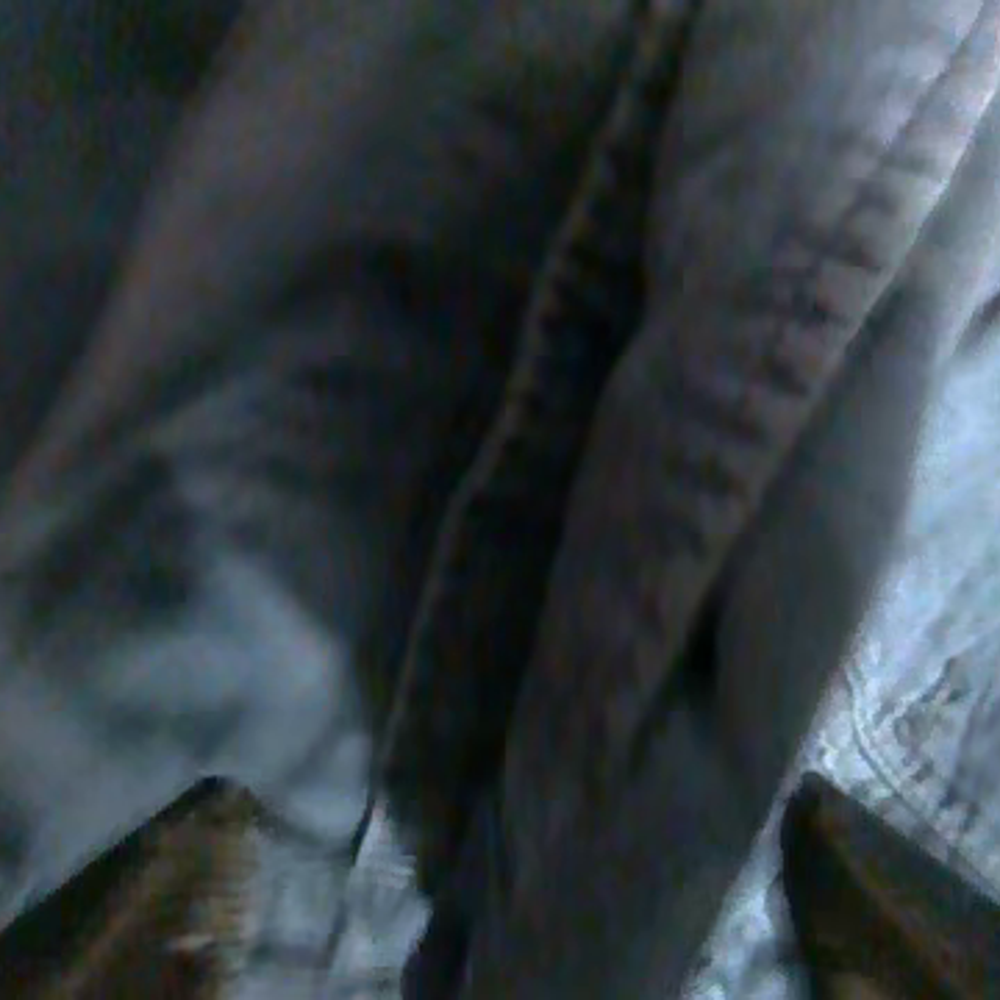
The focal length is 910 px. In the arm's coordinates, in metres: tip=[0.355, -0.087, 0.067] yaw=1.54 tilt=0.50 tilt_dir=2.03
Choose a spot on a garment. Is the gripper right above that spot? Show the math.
Garment: at (501, 426)
Where the gripper would land: (363, 648)
Offset right in the picture ≈ 0.021 m
Offset up in the picture ≈ 0.035 m
Picture right, in the arm's axes = (cos(yaw), sin(yaw)) = (cos(1.54), sin(1.54)) = (0.031, 1.000)
Picture up, in the arm's axes = (-sin(yaw), cos(yaw)) = (-1.000, 0.031)
Move = offset right · picture right + offset up · picture up = 0.021 · (0.031, 1.000) + 0.035 · (-1.000, 0.031) = (-0.034, 0.022) m
Target = tip + move = (0.355, -0.087) + (-0.034, 0.022) = (0.321, -0.065) m
Length of the move = √((-0.034)² + 0.022²) = 0.040 m
Lined up (within 0.02 m)? 0.040 ≥ 0.02, so no
